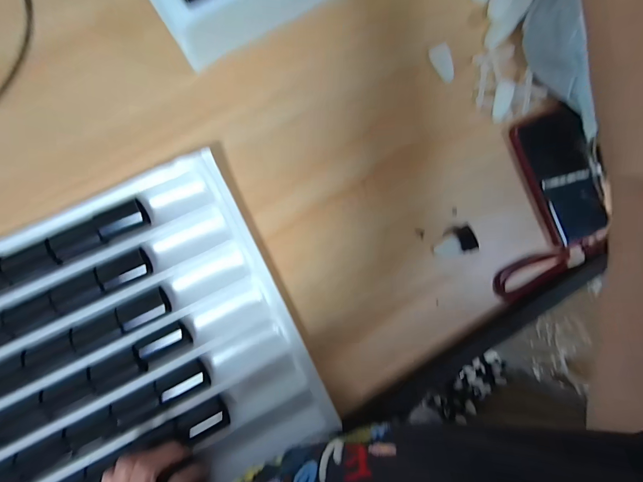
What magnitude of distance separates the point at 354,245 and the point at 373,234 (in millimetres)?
26

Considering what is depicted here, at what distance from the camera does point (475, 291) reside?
37.6cm

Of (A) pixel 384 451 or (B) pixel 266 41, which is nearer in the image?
(A) pixel 384 451

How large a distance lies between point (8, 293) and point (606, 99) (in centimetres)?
56.0

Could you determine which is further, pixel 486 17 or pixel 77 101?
pixel 486 17

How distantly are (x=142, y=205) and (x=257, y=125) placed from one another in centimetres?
15.5

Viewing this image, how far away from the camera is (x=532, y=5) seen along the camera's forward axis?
37.6cm

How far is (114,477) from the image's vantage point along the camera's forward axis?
283mm

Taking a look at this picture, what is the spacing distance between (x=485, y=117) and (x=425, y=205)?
5.40 inches

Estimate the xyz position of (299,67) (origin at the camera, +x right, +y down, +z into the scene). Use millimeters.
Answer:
(-25, -201, 354)

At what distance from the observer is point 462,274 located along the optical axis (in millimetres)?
377

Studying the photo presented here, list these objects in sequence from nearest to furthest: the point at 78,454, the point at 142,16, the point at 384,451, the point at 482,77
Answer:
the point at 384,451
the point at 78,454
the point at 142,16
the point at 482,77

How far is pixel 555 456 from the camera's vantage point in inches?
7.02

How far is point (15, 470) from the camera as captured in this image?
30.0 cm

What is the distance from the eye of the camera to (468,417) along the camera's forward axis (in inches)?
35.92

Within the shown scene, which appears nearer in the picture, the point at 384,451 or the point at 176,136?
the point at 384,451

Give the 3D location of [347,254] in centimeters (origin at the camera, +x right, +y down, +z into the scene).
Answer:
(3.1, 1.6, 36.8)

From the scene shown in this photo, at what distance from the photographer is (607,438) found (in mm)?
161

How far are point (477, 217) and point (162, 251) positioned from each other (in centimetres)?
38.1

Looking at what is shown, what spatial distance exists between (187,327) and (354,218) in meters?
0.226

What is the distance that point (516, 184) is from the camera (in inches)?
15.46

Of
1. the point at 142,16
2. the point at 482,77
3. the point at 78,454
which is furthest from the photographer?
the point at 482,77

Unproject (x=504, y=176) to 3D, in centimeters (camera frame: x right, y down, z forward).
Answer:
(23.4, -8.3, 39.2)
